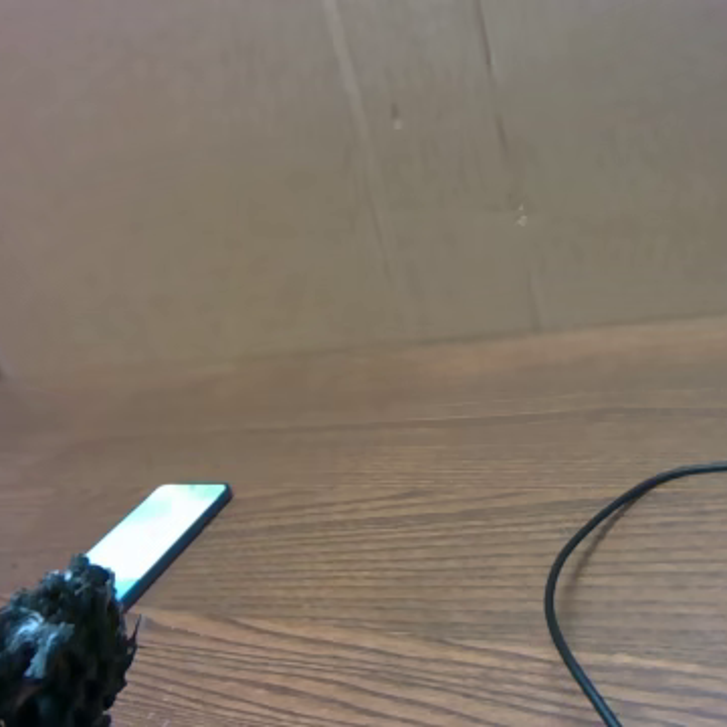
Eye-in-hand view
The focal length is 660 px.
If the gripper were to line up with the phone at [142, 546], would it shift left or right? left
What's the distance to the phone at [142, 546] from the camera position, in cm? around 46.3 cm
